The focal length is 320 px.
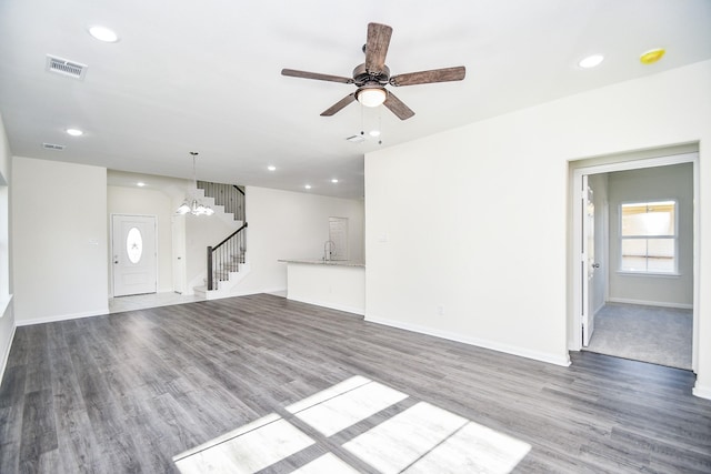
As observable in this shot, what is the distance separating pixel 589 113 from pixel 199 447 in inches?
178

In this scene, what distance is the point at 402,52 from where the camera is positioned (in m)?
2.55

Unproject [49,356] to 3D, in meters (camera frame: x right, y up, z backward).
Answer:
(-3.76, -1.47, -3.94)

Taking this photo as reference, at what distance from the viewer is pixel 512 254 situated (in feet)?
12.6

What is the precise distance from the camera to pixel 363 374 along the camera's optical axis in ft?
10.8

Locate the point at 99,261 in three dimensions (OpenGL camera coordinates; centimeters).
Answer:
(-489, -47, -612)

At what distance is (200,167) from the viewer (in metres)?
6.31

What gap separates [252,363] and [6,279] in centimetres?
369

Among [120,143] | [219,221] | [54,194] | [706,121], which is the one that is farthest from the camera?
[219,221]

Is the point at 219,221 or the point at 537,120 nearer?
the point at 537,120

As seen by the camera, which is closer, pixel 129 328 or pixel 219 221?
pixel 129 328

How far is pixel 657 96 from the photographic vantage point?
294cm

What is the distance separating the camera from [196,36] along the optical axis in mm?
2328

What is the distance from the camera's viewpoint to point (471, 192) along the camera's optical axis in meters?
4.18

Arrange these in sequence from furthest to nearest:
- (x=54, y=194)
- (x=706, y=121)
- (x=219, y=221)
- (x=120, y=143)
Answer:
(x=219, y=221)
(x=54, y=194)
(x=120, y=143)
(x=706, y=121)

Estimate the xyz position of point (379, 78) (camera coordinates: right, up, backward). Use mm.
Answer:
(168, 1121, -2262)

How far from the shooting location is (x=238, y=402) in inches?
109

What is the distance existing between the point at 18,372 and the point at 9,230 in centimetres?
225

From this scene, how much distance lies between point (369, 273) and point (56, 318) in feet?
18.4

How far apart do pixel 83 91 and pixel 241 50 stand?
1.89 meters

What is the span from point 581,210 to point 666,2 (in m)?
2.30

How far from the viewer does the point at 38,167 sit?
554 centimetres

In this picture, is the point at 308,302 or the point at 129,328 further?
the point at 308,302
